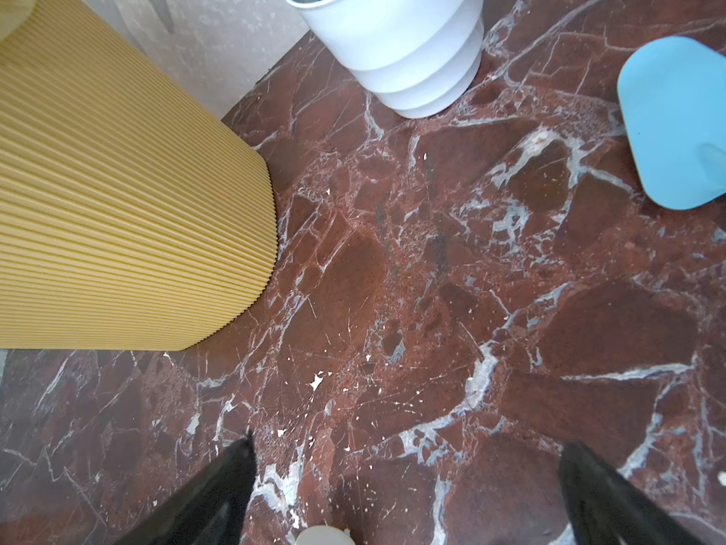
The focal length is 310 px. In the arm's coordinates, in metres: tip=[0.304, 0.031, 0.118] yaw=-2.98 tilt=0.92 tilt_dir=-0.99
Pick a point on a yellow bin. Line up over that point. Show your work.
Yellow bin: at (125, 217)
Going straight down, the gripper lands at: (485, 425)
Error right in the picture ≈ -0.188 m
Error up in the picture ≈ 0.118 m
Picture right, in the arm's axes = (cos(yaw), sin(yaw)) = (cos(-2.98), sin(-2.98)) = (-0.987, -0.161)
Picture up, in the arm's axes = (-sin(yaw), cos(yaw)) = (0.161, -0.987)
Move = error right × picture right + error up × picture up = -0.188 × (-0.987, -0.161) + 0.118 × (0.161, -0.987) = (0.205, -0.086) m
New position = tip + move = (0.304, 0.031) + (0.205, -0.086) = (0.509, -0.055) m
Distance to move = √(0.205² + (-0.086)²) = 0.222 m
Already lined up (within 0.02 m)? 0.222 ≥ 0.02, so no
